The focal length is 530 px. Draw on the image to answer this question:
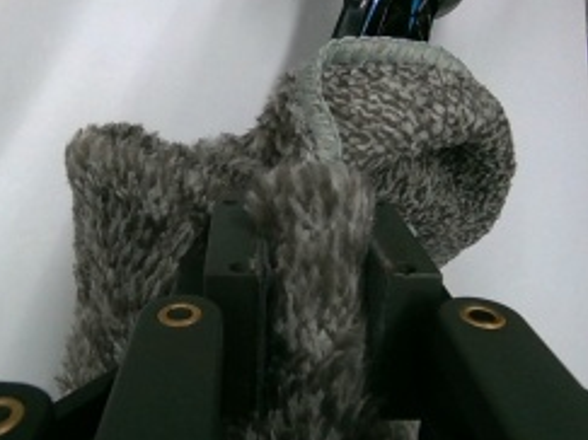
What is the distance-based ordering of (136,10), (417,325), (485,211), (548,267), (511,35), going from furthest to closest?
(511,35), (136,10), (548,267), (485,211), (417,325)

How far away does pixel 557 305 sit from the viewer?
20.2 centimetres

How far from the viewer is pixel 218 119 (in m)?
0.212

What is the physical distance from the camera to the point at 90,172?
0.276 feet

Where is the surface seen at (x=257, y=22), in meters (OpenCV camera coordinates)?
(-0.017, -0.091, 0.236)

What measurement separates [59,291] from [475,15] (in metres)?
0.225

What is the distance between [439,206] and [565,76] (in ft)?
0.624

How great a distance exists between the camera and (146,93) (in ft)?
0.696

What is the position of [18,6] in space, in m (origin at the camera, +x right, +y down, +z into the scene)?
(-0.123, -0.096, 0.219)

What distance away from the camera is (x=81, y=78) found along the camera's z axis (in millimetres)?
210

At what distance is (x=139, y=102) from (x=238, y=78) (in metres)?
0.043

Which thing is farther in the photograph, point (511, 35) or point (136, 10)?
point (511, 35)

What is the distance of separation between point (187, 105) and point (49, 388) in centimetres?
11.8

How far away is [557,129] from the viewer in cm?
23.6

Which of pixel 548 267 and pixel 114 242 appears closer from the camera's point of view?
pixel 114 242

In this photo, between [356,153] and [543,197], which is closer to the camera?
[356,153]

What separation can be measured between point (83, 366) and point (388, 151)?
6.7 cm

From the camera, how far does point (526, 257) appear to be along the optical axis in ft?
0.682

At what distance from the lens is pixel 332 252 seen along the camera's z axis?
0.075 metres

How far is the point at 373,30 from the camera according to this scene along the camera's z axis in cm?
19.4

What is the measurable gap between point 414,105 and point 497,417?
2.08 inches

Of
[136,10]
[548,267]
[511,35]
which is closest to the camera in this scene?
[548,267]

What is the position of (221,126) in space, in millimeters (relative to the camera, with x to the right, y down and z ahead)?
(-30, -38, 211)
